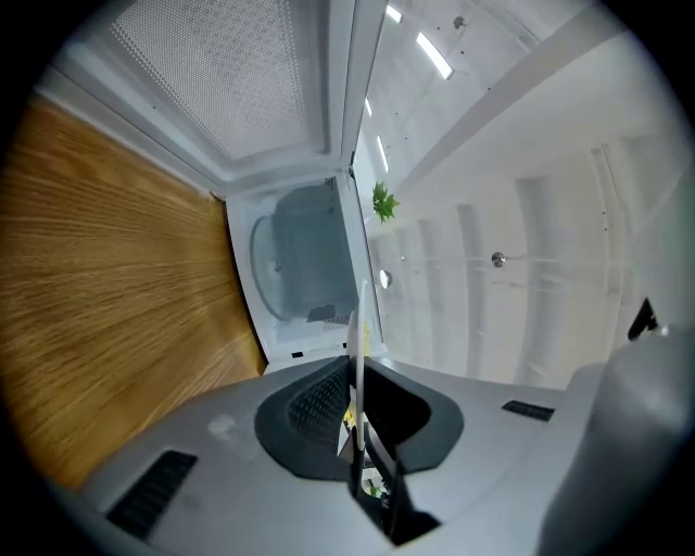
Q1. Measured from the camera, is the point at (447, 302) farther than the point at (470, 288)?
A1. Yep.

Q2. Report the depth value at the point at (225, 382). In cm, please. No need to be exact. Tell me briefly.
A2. That's 18 cm.

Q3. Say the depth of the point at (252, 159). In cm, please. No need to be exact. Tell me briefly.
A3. It's about 18 cm away.

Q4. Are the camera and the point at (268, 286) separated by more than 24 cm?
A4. Yep.

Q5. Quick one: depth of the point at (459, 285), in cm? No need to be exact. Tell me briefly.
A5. I'd estimate 320 cm.

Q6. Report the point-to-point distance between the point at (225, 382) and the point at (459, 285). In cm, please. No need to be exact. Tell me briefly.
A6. Around 396 cm.

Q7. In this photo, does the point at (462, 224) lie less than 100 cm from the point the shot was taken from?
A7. Nope.

